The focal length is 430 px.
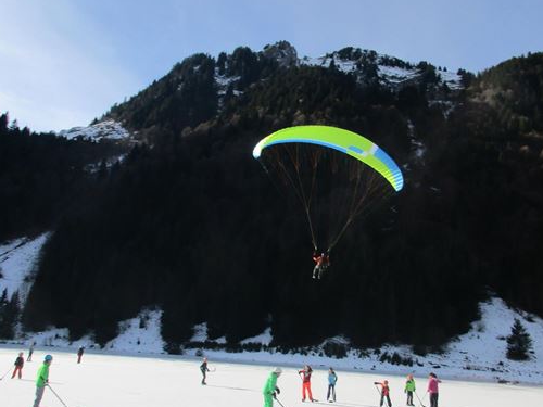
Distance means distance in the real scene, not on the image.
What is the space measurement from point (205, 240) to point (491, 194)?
133 ft

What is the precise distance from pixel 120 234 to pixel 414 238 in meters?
42.5

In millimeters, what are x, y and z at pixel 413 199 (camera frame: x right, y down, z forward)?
(20323, -612, 61708)

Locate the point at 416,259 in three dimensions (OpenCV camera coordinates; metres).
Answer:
(17.46, 6.81, 51.68)

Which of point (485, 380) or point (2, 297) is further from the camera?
point (2, 297)

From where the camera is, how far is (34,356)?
29923mm

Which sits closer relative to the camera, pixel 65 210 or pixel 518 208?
pixel 518 208

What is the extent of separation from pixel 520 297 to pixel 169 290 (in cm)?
4091

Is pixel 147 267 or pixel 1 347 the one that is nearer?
pixel 1 347

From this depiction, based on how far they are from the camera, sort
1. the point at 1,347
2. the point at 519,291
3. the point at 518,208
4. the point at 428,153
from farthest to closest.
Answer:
the point at 428,153
the point at 518,208
the point at 519,291
the point at 1,347

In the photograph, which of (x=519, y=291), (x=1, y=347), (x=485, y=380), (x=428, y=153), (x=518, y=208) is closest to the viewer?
(x=485, y=380)

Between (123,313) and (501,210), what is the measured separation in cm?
5136

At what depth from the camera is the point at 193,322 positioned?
4977 centimetres

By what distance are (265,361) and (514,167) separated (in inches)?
1935

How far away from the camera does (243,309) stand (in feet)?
161

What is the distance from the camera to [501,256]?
53390mm

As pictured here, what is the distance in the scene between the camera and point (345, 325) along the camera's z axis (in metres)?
45.6

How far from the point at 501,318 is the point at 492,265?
32.6ft

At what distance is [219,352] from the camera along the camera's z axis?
41546mm

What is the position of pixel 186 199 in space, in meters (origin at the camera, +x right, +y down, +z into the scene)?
(-13.58, -0.68, 68.80)

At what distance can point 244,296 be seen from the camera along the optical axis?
50.4 meters

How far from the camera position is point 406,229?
188ft

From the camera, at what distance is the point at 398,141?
75.5m
